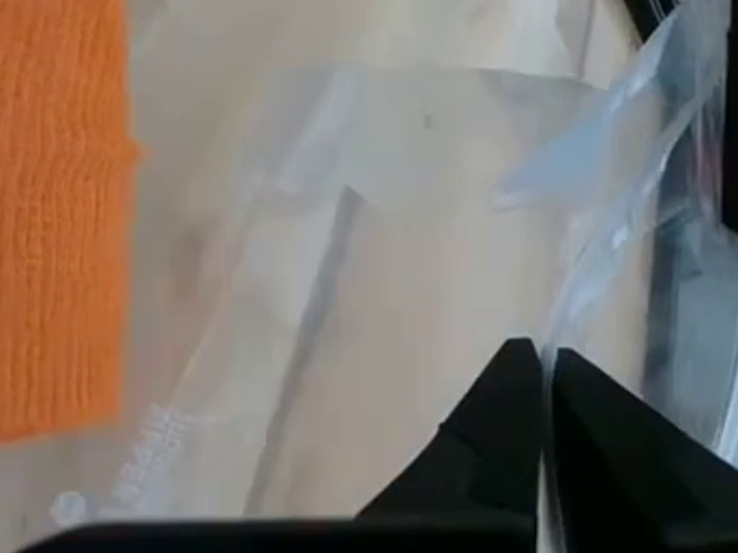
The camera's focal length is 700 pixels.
Seen from the camera, point (207, 301) lies at a depth of 223 mm.
The camera sees point (380, 419) at a depth of 282 mm.
Of point (264, 110) and point (460, 146), the one in front from the camera's view is point (264, 110).
From the lens, point (685, 500) is about 58 mm away.
Checking point (104, 41) against point (561, 1), the farther from the camera turns out to be point (561, 1).
